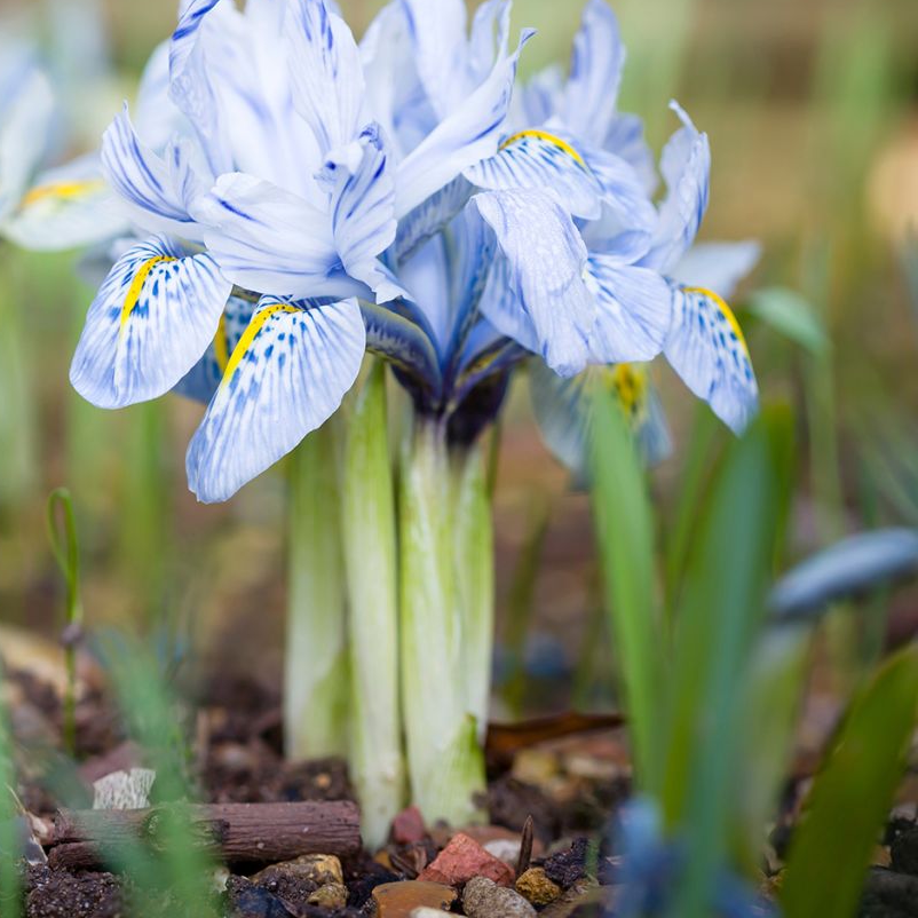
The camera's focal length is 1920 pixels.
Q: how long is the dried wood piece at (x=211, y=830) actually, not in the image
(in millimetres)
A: 42
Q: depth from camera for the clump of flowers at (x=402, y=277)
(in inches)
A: 10.8
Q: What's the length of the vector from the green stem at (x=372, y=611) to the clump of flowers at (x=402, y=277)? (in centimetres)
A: 4.8
